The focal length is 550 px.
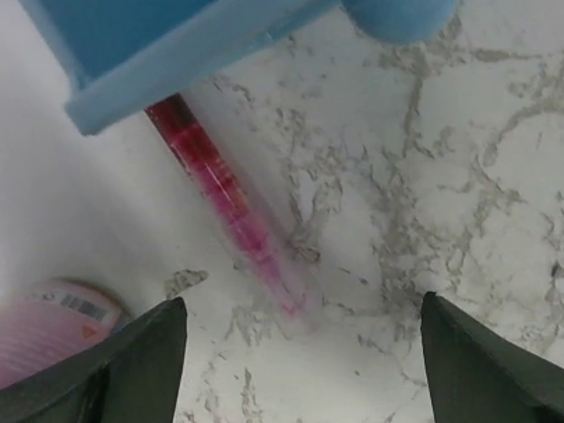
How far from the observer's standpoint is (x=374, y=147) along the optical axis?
13.5cm

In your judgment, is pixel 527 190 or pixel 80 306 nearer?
pixel 527 190

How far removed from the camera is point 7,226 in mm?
165

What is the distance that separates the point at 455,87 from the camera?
126 mm

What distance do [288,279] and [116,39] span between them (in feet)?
0.308

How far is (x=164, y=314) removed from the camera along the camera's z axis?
13.1cm

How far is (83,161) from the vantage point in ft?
0.498

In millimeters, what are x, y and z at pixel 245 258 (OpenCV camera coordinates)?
(-10, 13, 151)

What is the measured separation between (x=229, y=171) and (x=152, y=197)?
0.99 inches

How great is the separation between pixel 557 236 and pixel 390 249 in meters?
0.042

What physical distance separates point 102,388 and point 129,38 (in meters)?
0.056

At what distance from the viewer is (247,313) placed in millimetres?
160

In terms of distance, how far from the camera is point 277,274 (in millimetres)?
151

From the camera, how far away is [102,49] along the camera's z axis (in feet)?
0.226

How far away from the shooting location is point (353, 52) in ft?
0.421

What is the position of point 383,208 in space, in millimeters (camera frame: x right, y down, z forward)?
(26, -1, 141)

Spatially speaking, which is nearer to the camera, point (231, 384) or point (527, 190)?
point (527, 190)

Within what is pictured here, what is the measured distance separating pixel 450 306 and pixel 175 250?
0.077 meters

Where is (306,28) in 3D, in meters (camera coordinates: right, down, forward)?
(0.006, -0.042, 0.128)

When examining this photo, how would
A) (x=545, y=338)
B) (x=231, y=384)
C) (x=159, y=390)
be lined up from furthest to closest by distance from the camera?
(x=231, y=384) > (x=545, y=338) > (x=159, y=390)

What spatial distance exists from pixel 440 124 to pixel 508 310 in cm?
5.5

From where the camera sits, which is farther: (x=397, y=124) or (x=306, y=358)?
(x=306, y=358)

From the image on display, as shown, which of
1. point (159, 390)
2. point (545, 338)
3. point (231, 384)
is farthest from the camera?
point (231, 384)
